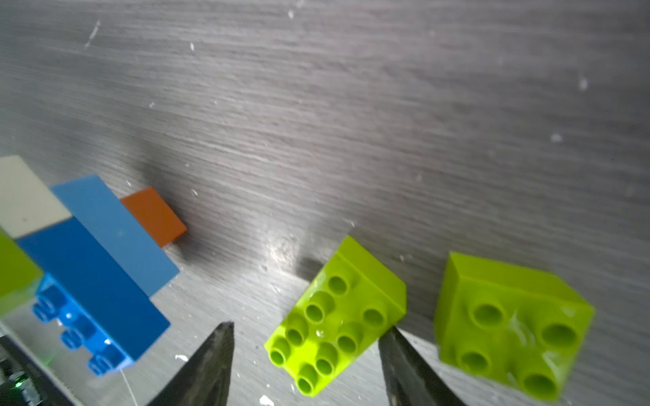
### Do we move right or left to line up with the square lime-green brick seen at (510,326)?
right

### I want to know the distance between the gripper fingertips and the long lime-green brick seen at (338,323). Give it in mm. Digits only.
8

